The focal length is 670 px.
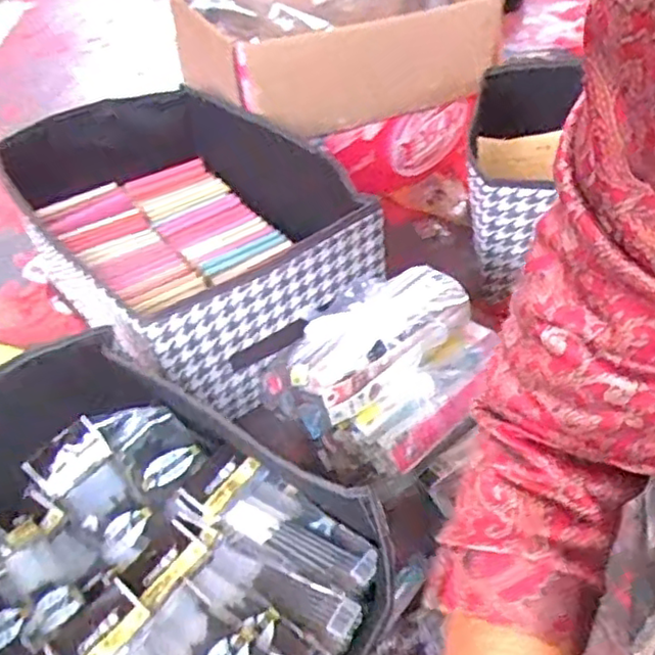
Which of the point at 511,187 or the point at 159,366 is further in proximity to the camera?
the point at 511,187

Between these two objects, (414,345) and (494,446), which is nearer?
(494,446)

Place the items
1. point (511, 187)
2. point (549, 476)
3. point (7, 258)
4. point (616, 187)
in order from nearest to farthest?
1. point (616, 187)
2. point (549, 476)
3. point (511, 187)
4. point (7, 258)

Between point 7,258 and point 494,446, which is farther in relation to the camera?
point 7,258

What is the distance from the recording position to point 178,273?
0.814 metres

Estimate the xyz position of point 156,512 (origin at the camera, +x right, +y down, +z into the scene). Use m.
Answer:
(-0.149, 0.162, 0.582)

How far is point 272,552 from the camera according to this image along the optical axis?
0.545 m

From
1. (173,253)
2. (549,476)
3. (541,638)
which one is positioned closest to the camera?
(541,638)

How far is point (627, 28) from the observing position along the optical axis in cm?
16.0

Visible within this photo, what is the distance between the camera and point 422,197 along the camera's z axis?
1.036 m

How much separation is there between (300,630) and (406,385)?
0.752ft

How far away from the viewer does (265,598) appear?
0.514 metres

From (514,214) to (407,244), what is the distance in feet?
0.818

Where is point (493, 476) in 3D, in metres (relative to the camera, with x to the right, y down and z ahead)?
(0.070, 0.063, 0.278)

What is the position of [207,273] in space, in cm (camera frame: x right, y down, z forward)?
(-14.2, -6.4, 80.9)

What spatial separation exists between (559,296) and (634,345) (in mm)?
34

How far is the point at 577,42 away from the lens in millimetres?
1417

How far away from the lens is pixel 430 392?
2.010 ft

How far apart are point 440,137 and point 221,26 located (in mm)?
350

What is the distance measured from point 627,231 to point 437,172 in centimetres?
87.7

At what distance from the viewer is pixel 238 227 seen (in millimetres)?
876

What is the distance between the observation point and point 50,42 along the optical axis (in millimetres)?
1603

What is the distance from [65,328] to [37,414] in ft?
0.959
